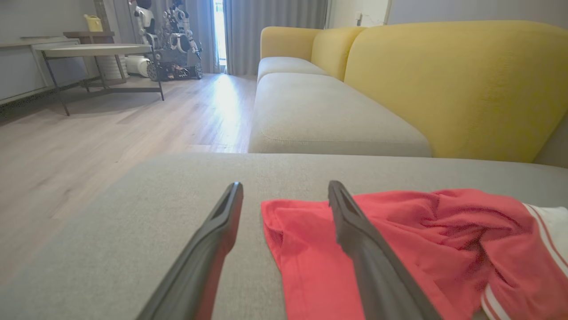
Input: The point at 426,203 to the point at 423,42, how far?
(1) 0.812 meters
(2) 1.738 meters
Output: 1
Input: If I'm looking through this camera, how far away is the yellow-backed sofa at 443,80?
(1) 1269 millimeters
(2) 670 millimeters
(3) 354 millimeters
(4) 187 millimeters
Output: 2
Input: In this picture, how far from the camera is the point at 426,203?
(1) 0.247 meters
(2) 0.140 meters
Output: 1
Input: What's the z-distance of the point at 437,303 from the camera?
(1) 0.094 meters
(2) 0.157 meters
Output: 2
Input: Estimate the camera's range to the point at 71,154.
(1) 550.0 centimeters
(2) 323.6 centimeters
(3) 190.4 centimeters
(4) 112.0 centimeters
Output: 4
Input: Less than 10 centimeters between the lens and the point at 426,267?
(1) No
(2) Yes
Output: 1
